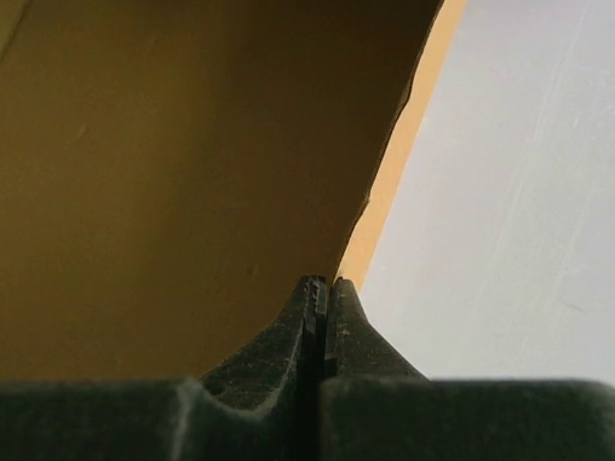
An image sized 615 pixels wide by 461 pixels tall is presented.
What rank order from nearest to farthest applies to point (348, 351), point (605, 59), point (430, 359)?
point (348, 351) < point (605, 59) < point (430, 359)

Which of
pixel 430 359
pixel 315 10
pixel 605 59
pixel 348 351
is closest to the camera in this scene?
pixel 348 351

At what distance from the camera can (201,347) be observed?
208mm

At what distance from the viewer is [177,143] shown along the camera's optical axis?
0.222 m

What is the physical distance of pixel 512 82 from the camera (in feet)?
1.692

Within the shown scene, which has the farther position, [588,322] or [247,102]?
[588,322]

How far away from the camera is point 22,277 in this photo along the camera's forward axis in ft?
0.746

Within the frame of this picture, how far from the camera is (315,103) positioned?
0.694ft

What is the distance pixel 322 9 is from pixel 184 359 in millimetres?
151

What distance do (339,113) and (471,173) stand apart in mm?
366

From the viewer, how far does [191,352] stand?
0.684ft

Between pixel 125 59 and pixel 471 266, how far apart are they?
1.374 feet

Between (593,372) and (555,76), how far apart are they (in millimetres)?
296

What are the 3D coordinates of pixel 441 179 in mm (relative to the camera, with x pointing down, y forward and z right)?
(-54, 551, 144)

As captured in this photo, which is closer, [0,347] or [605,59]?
[0,347]

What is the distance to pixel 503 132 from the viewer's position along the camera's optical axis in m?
0.523

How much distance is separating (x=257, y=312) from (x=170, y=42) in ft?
0.394

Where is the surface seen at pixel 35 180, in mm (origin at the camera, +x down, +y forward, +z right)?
(-21, 229, -114)

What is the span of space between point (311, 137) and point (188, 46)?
0.068 m

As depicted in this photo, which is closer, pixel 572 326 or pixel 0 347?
pixel 0 347

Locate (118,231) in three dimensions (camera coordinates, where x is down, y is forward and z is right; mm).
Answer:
(0, 222, -77)

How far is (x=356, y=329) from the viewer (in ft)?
0.329

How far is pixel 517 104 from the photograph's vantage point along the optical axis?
1.692ft
